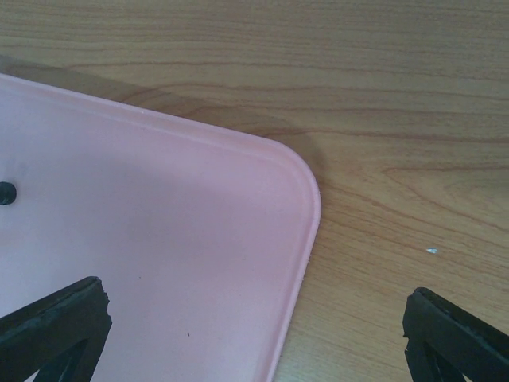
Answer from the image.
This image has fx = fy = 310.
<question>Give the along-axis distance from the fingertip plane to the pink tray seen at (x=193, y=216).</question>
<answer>8.3 centimetres</answer>
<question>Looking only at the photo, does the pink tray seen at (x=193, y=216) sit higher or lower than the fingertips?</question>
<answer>higher</answer>
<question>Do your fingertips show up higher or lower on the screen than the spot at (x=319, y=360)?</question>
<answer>higher</answer>
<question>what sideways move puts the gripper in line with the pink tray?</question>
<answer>3.8 centimetres to the left</answer>
